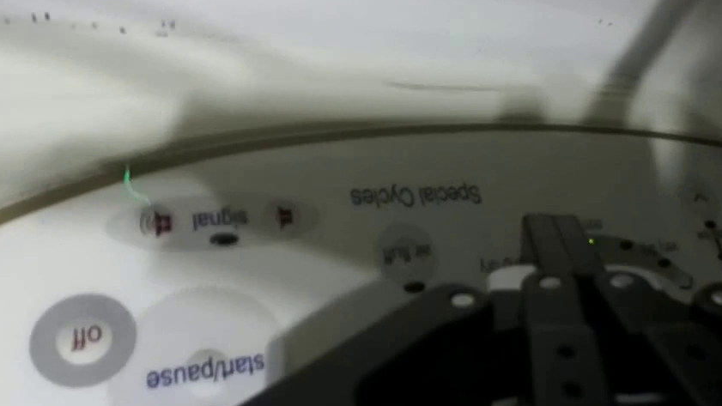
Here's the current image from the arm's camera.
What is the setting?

An appliance control panel

What's farther from the viewpoint: the panel seen at column 418, row 159 or point column 136, row 282?

Looks like the panel seen at column 418, row 159.

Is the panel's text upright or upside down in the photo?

The text is upside down.

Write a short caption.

A dark gripper reaches over an upside-down view of a white control panel with labelled buttons.

